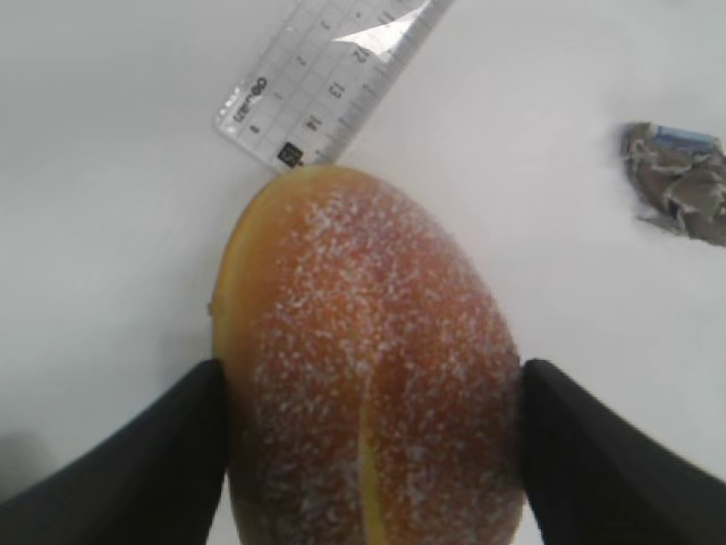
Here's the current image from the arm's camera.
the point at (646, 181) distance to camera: 14.9 centimeters.
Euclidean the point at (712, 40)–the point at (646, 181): 3.9 centimeters.
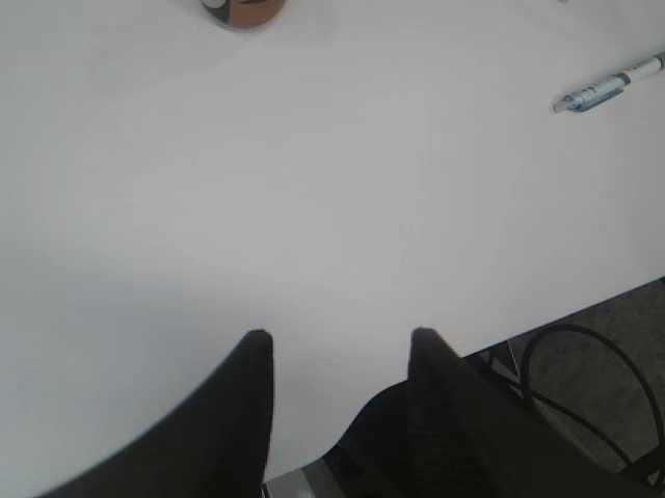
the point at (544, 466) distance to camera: 6.7 centimeters.
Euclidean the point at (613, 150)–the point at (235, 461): 37.9 centimeters.
